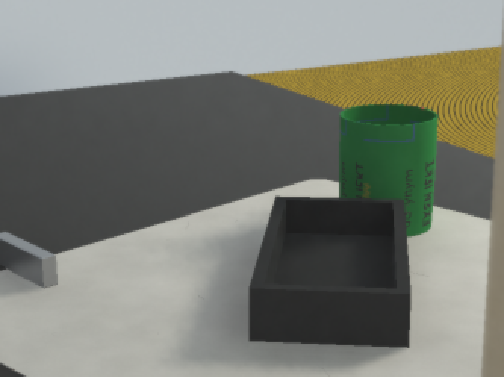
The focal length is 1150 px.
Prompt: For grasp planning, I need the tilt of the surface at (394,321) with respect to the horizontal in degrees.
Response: 90°

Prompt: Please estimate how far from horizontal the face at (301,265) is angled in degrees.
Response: 0°

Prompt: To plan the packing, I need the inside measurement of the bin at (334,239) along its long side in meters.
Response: 0.167 meters

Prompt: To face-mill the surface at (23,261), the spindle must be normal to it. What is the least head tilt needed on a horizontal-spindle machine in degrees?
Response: 0°

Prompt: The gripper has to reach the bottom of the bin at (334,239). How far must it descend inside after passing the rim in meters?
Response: 0.025 meters

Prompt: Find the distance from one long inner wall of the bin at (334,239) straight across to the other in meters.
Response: 0.075 meters

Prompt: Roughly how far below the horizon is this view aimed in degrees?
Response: 16°

